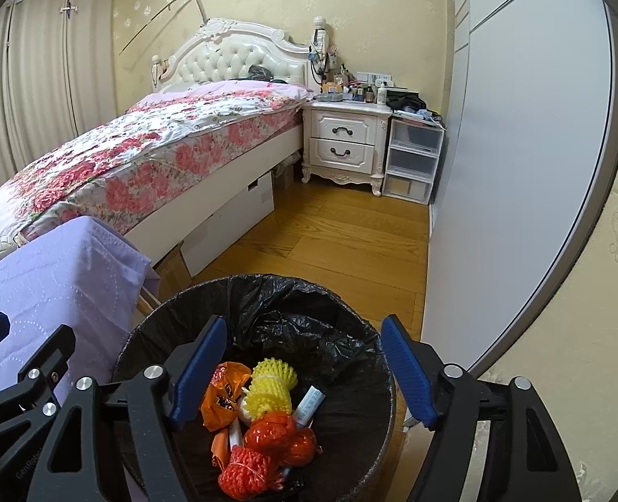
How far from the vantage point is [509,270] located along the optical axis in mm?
308

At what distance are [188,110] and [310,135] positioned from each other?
760 mm

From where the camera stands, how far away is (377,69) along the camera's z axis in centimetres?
146.2

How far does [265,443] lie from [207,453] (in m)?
0.090

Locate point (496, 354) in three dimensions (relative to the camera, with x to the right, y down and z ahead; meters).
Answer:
(0.265, 0.145, 0.277)

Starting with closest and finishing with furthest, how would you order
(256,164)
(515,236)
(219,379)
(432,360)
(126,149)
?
(432,360)
(219,379)
(515,236)
(126,149)
(256,164)

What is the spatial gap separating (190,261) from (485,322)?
3.385ft

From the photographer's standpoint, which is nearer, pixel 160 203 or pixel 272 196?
pixel 160 203

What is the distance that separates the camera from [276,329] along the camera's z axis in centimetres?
27.7

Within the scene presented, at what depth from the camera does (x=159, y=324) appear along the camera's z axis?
0.829ft

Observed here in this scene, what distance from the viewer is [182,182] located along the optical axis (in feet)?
2.611

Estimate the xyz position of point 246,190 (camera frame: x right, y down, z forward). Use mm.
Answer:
(-297, -290, 1197)

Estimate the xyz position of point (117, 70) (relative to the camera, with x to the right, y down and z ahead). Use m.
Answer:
(-2.222, -2.116, 1.853)

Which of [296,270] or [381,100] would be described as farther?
[381,100]

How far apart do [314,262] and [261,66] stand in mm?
1574

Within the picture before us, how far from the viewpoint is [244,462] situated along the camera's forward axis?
18.7 centimetres

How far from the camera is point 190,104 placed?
124.9 centimetres

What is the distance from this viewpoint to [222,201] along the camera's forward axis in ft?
3.447

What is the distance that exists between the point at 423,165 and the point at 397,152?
0.180 metres

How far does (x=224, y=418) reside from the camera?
235mm

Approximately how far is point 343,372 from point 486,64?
2.740ft

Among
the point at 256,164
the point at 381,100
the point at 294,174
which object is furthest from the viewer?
the point at 294,174

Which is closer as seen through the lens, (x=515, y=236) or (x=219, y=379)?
(x=219, y=379)
